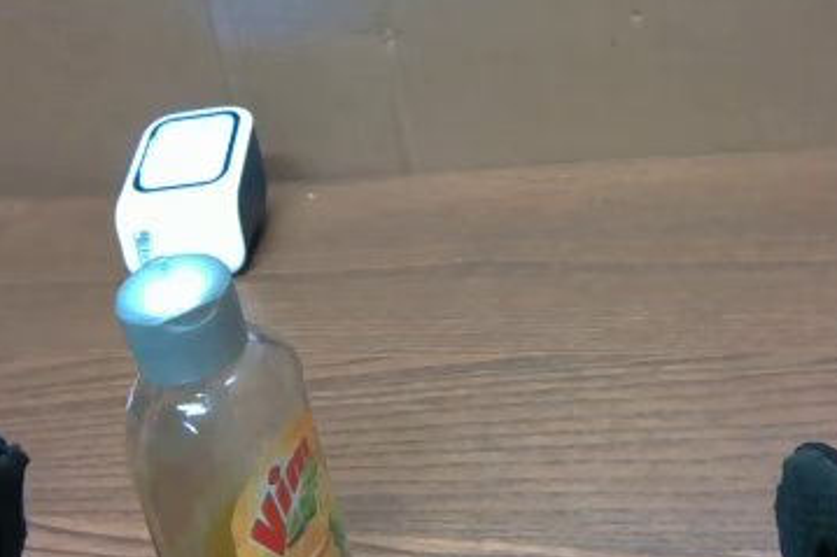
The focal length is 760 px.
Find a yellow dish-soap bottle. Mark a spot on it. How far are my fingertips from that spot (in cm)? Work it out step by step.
Where the fingertips would meet: at (416, 479), depth ~ 9.5 cm
Yellow dish-soap bottle: at (224, 441), depth ~ 21.2 cm
Forward = object depth - fingertip depth = 21.2 - 9.5 = 11.7 cm
Right of the fingertips ~ -5.4 cm
Down from the fingertips ~ 3.2 cm
Distance = sqrt(forward**2 + right**2 + down**2) = sqrt(11.7**2 + (-5.4)**2 + 3.2**2) = 13.3 cm
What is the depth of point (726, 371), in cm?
37.4
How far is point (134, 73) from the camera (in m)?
0.68
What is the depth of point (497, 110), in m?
0.62
